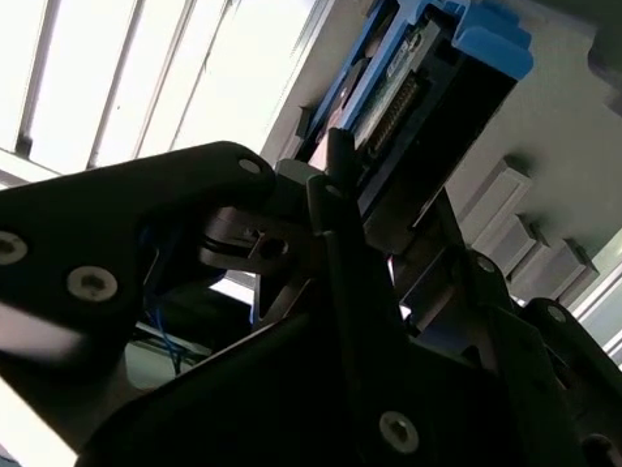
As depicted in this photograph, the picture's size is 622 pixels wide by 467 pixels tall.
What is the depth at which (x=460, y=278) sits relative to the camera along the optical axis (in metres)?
0.120

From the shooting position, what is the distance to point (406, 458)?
0.063 m

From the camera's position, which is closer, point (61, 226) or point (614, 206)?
point (61, 226)

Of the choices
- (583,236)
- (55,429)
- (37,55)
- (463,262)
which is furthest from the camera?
(583,236)

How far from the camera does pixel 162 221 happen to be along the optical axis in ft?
0.300

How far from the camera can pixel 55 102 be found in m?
0.288

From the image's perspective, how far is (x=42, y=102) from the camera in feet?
0.949

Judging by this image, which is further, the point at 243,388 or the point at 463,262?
the point at 463,262

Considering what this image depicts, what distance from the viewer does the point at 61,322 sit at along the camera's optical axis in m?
0.064

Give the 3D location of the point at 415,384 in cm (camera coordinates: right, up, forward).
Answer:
(1.5, -2.2, 7.4)

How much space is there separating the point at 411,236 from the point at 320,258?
47 mm

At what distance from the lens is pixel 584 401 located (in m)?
0.103

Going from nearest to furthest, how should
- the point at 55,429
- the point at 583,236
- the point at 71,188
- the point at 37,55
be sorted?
1. the point at 55,429
2. the point at 71,188
3. the point at 37,55
4. the point at 583,236

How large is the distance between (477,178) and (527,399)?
21.6 centimetres

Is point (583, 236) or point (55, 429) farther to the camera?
point (583, 236)

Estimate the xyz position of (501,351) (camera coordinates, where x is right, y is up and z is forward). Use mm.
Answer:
(34, -21, 90)

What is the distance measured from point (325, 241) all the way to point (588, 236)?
0.842 ft

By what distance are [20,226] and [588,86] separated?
0.265m

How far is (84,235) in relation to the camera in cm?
7.7

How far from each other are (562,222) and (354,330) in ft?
0.840

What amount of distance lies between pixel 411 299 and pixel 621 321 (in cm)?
27.8

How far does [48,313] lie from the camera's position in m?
0.064

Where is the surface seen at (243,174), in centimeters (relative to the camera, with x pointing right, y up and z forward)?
(-1.4, 1.2, 10.9)
